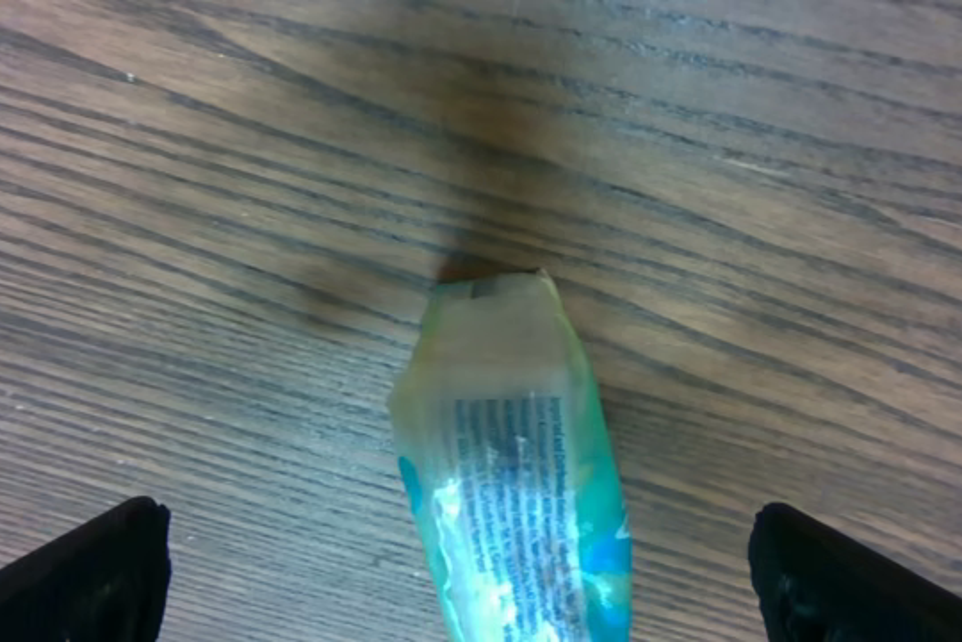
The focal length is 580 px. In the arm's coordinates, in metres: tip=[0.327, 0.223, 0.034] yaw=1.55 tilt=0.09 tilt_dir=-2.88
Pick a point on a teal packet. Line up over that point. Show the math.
Teal packet: at (508, 473)
Spot straight below the gripper: (473, 530)
Offset right in the image: about 0.005 m
Offset up in the image: about 0.015 m
Image right, in the arm's axes = (cos(yaw), sin(yaw)) = (cos(1.55), sin(1.55)) = (0.021, 1.000)
Image up, in the arm's axes = (-sin(yaw), cos(yaw)) = (-1.000, 0.021)
Move = offset right * image right + offset up * image up = 0.005 * (0.021, 1.000) + 0.015 * (-1.000, 0.021) = (-0.015, 0.005) m
New position = tip + move = (0.327, 0.223) + (-0.015, 0.005) = (0.312, 0.228) m
Length of the move = sqrt((-0.015)^2 + 0.005^2) = 0.016 m
Lined up before moving (within 0.02 m)? 0.016 < 0.02, so yes
